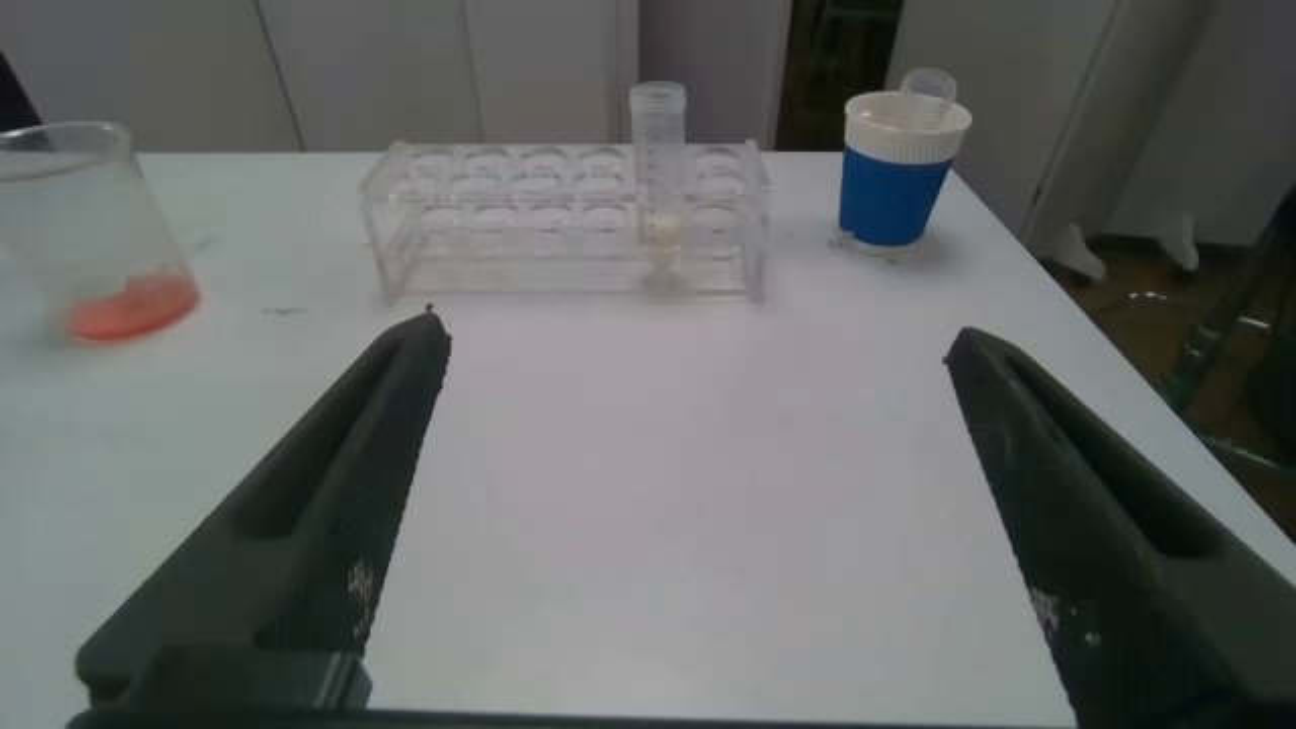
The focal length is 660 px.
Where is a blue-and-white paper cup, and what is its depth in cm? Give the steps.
Position in the image: (898, 154)
Edge pixels: (879, 252), (908, 111)
Apparent size = sqrt((908 - 879)^2 + (252 - 111)^2) = 144 px
Actual size: about 9.3 cm
Depth = focal length * actual size / apparent size = 660 * 9.3 / 144 = 42.6 cm
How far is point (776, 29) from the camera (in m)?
1.112
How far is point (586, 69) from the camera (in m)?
1.070
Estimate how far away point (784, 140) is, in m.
2.507
